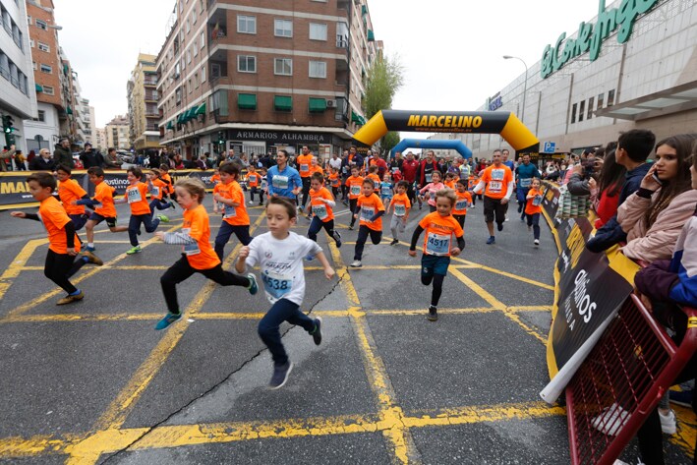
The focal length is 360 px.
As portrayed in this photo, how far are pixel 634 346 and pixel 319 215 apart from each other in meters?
5.54

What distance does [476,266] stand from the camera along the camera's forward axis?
682cm

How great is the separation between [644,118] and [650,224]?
76.8 ft

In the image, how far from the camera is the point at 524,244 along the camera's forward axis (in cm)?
876

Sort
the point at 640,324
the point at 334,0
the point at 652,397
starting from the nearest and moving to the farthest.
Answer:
the point at 652,397
the point at 640,324
the point at 334,0

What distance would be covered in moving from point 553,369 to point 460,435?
1088 mm

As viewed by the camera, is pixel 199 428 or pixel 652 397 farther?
pixel 199 428

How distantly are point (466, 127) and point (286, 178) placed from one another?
10513mm

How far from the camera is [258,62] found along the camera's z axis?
31.7m

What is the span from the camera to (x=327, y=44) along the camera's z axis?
3241 cm

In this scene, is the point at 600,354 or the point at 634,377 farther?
the point at 600,354

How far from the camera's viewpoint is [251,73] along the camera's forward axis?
1251 inches

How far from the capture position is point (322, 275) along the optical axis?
616 cm

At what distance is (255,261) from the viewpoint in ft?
10.5

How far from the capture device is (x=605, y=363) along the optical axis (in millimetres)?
2322

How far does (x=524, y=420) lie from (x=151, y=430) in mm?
2688

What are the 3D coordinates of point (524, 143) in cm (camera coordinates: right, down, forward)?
(755, -384, 1561)

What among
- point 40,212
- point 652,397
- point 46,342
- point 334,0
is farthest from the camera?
point 334,0

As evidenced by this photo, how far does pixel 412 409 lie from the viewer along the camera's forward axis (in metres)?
2.80

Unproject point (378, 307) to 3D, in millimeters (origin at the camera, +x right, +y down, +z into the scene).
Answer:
(404, 992, 4828)

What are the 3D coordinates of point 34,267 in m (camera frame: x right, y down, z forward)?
(-5.22, 0.59, 6.06)

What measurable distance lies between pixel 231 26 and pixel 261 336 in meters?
34.7

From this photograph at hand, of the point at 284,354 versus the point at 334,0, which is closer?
the point at 284,354
